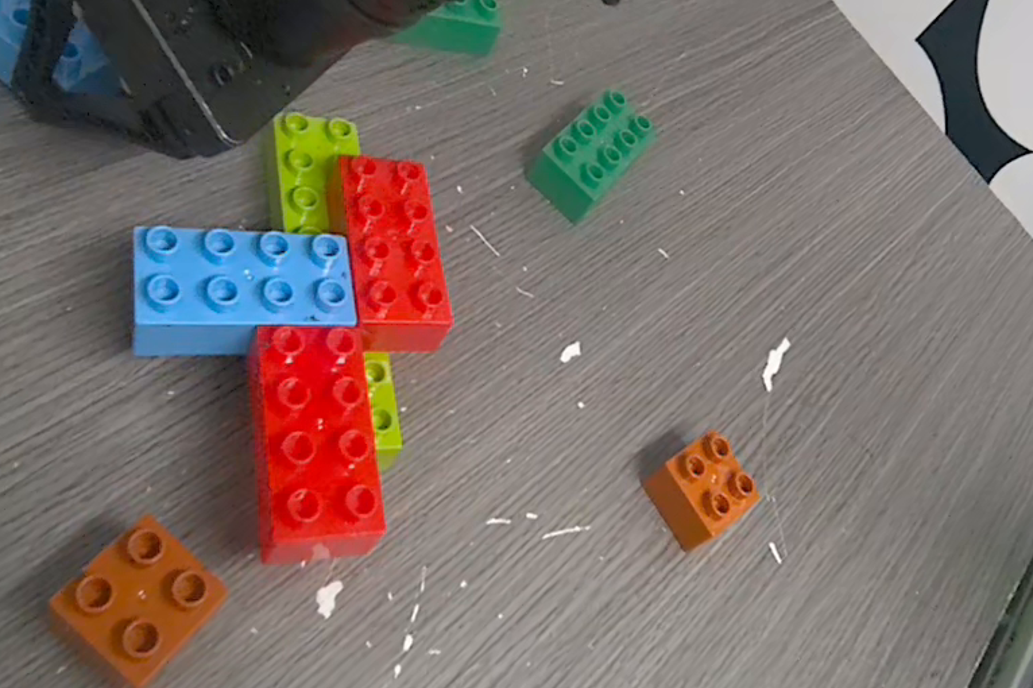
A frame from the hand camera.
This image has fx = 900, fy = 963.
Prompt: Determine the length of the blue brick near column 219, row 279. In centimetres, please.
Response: Roughly 6.3 cm at its longest.

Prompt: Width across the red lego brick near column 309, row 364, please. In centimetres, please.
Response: I'd say 3.3 cm.

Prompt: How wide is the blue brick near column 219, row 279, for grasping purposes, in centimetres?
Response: It measures about 3.6 cm.

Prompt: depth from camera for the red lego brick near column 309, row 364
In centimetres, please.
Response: Its depth is about 27.6 cm.

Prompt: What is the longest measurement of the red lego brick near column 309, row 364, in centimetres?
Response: Somewhere around 6.6 cm.

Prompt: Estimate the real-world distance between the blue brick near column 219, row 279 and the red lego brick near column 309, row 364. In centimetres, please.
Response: Around 3.6 cm.

